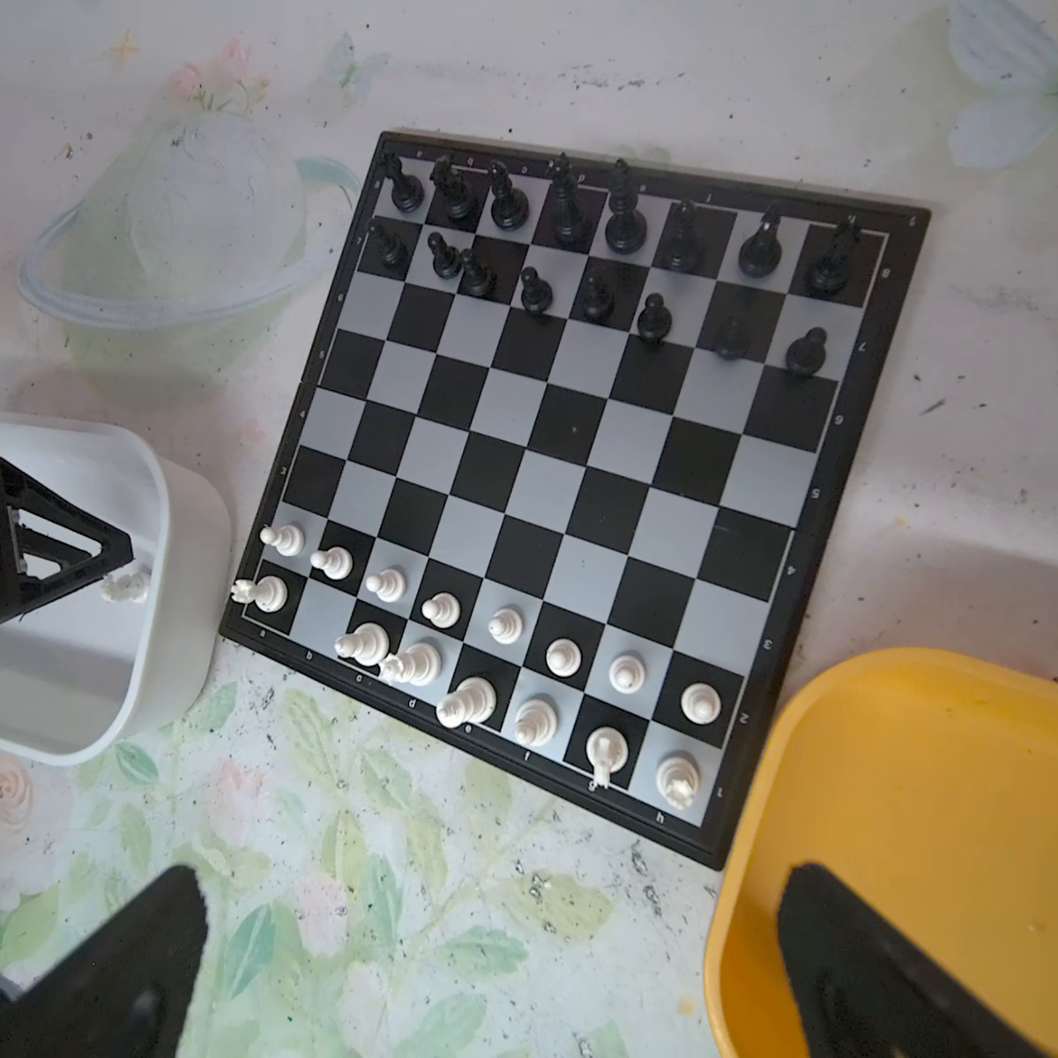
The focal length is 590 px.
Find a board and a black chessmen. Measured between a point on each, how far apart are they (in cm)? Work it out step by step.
Board: at (582, 475), depth ≈ 28.9 cm
Black chessmen: at (623, 233), depth ≈ 28.8 cm
Offset in the image plane ≈ 11.2 cm
Depth offset = 28.9 - 28.8 = 0.1 cm
Distance = √(offset in the image plane² + depth offset²) = √(11.2² + 0.1²) = 11.2 cm
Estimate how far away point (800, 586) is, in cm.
25.9
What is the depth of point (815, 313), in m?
0.268
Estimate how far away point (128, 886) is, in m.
0.358
